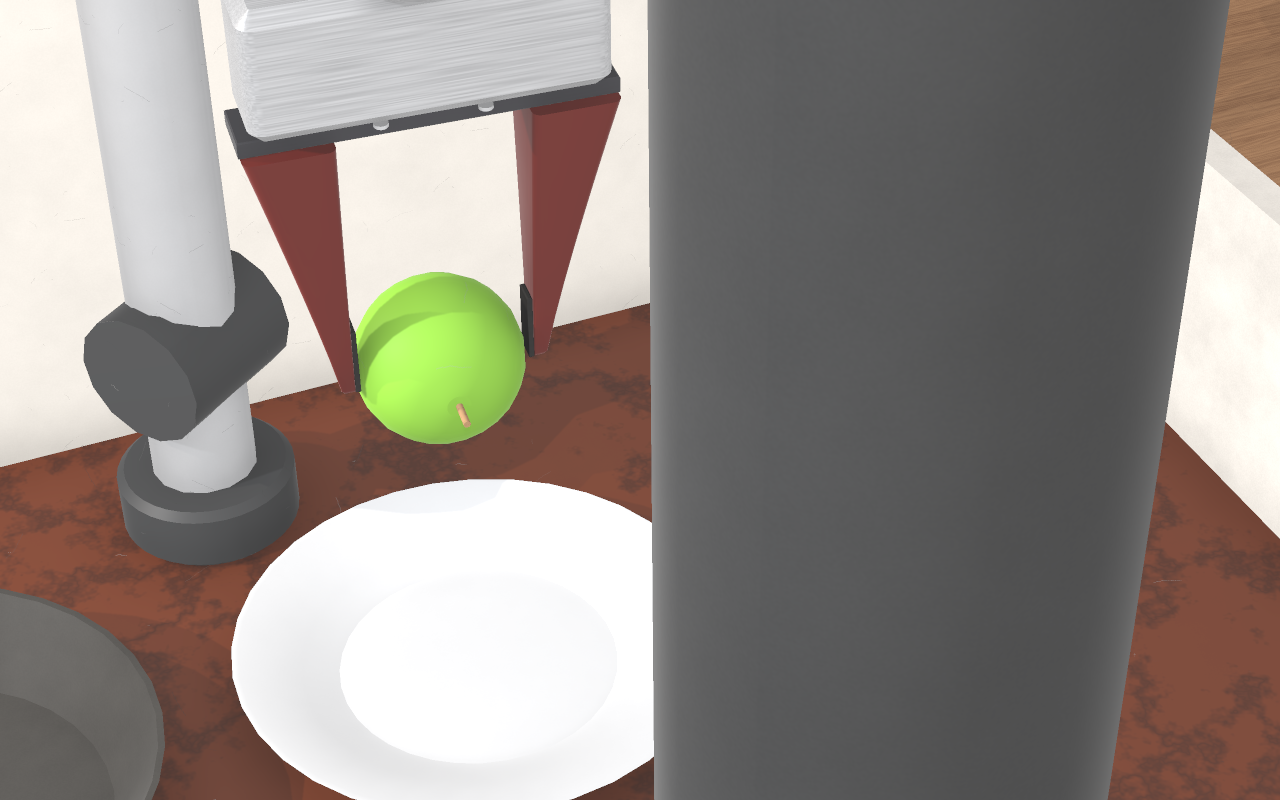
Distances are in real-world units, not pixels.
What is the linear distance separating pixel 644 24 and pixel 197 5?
0.290m

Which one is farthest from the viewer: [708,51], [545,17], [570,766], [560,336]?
[560,336]

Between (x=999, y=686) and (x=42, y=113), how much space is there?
0.900 metres

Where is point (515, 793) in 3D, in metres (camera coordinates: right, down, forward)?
(-0.055, 0.174, 1.064)

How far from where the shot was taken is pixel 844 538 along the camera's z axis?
0.337 m

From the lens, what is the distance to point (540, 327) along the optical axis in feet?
2.730

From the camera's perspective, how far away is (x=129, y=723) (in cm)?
108.5

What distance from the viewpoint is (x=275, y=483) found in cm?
120.8

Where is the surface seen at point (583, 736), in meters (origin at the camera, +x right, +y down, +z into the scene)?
(-0.026, 0.155, 1.106)

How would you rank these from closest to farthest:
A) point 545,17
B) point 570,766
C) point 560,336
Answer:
point 545,17 → point 570,766 → point 560,336

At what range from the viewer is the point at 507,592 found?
3.895 feet

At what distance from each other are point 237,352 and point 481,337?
369 millimetres

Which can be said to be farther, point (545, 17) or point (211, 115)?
point (211, 115)

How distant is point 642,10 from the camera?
127.2 centimetres

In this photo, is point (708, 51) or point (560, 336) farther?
point (560, 336)

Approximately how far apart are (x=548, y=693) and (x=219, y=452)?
0.681 ft

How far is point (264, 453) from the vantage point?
1225 mm

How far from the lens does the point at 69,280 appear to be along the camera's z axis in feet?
4.020

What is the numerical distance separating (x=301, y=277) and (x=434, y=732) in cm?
38.2

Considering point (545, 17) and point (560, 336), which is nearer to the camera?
point (545, 17)

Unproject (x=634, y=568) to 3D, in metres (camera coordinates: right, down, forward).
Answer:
(-0.003, 0.083, 1.186)

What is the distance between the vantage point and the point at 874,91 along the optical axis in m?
0.294

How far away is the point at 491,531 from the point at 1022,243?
91.9 cm
